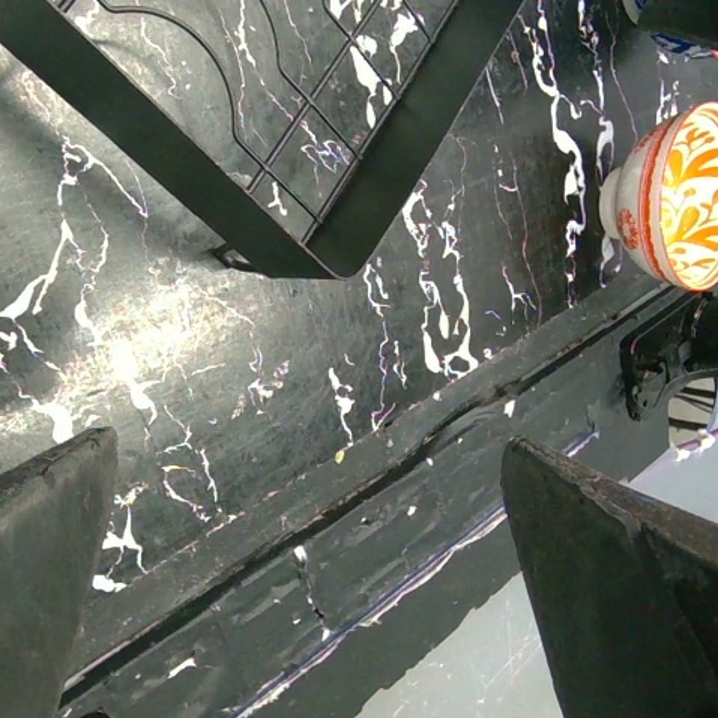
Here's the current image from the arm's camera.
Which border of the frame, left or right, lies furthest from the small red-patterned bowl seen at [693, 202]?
left

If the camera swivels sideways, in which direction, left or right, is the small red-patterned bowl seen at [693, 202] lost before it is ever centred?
left

